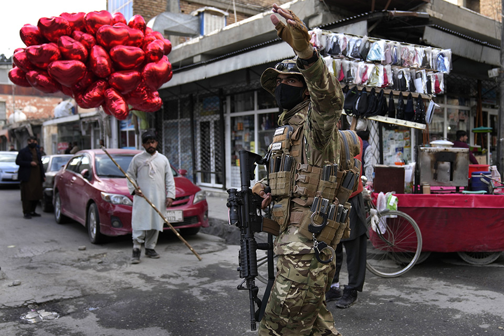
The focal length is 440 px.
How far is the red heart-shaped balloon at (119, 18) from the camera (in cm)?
686.3
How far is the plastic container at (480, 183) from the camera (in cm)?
575.0
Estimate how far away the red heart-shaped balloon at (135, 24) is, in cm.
681.6
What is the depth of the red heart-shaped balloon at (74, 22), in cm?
643.8
